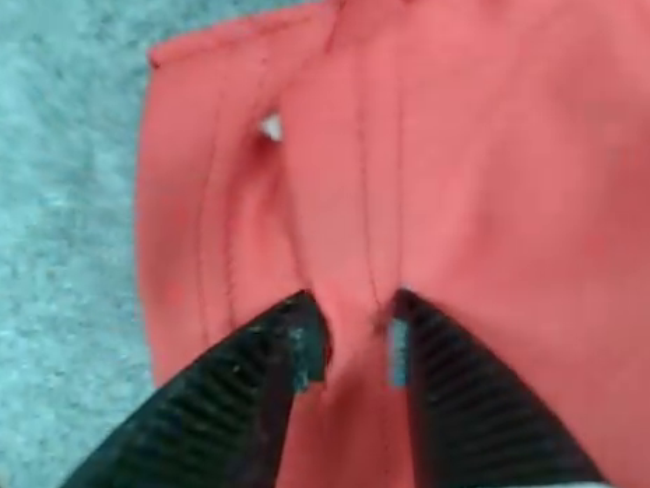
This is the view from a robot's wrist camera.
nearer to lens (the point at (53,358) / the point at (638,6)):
The point at (638,6).
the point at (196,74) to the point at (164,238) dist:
30 millimetres.
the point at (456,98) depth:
107 millimetres.
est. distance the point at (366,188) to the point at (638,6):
53 millimetres.
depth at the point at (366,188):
112 millimetres.
